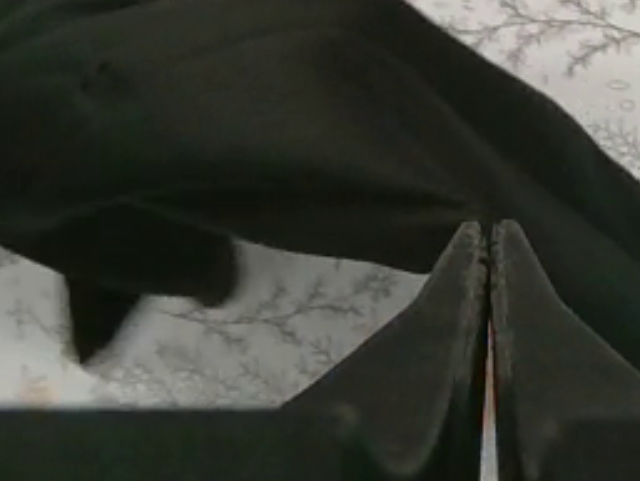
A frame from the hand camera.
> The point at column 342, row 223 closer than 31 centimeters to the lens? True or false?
true
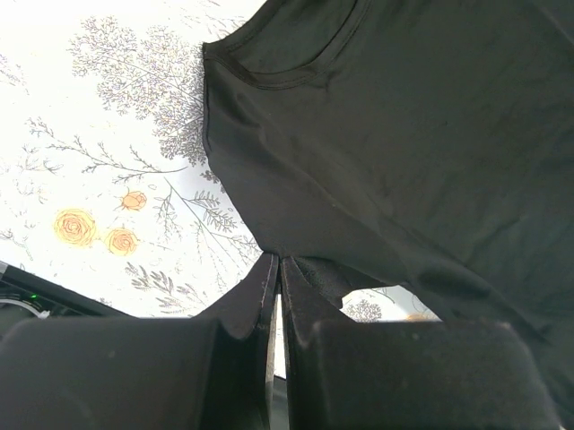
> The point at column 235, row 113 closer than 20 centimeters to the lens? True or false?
false
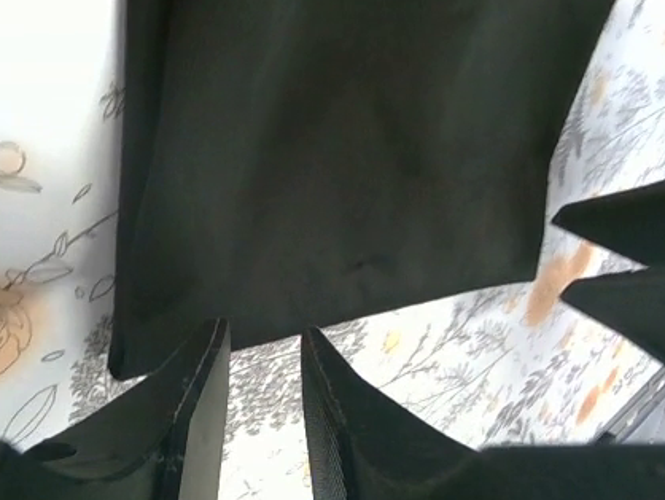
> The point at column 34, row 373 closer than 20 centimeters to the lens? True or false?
true
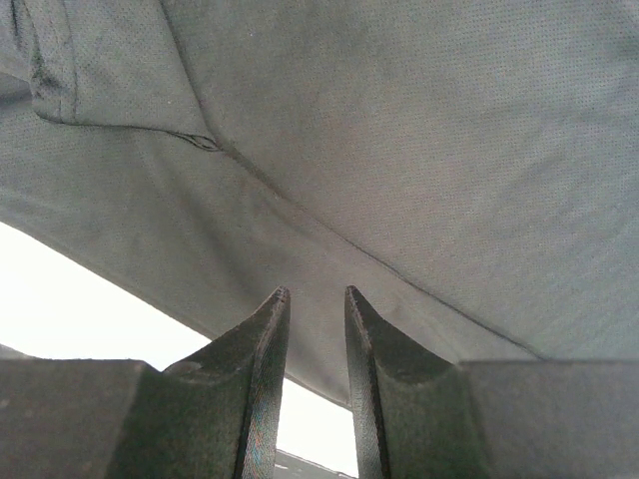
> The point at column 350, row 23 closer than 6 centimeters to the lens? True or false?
false
